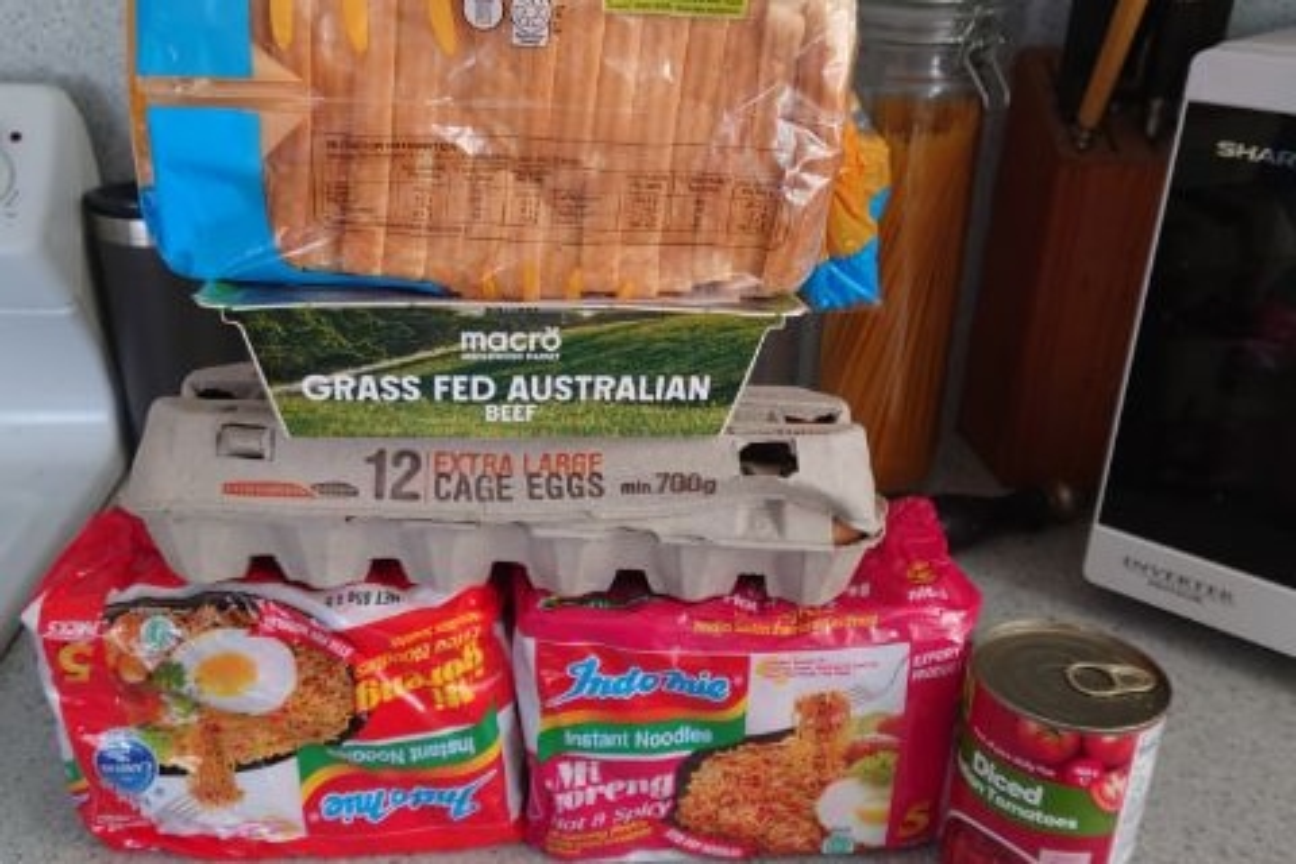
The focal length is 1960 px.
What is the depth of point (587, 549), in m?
0.755
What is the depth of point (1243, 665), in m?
0.904
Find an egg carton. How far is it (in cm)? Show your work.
Pixel: (511, 498)
Edges: (128, 487), (878, 508)
Apparent size = √((878 - 128)² + (508 - 487)²) = 750 px
Real size ≈ 28.7 cm
Depth = focal length × real size / apparent size = 1960 × 28.7 / 750 = 75.0 cm
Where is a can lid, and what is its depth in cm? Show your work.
Pixel: (1070, 676)
Edges: (976, 652), (1167, 700)
Apparent size = √((1167 - 976)² + (700 - 652)²) = 197 px
Real size ≈ 7.6 cm
Depth = focal length × real size / apparent size = 1960 × 7.6 / 197 = 75.6 cm
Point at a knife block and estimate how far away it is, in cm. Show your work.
Pixel: (1057, 287)
Edges: (1035, 481), (1057, 55)
Apparent size = √((1057 - 1035)² + (481 - 55)²) = 427 px
Real size ≈ 22.1 cm
Depth = focal length × real size / apparent size = 1960 × 22.1 / 427 = 101.4 cm
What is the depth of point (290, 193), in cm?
70.0
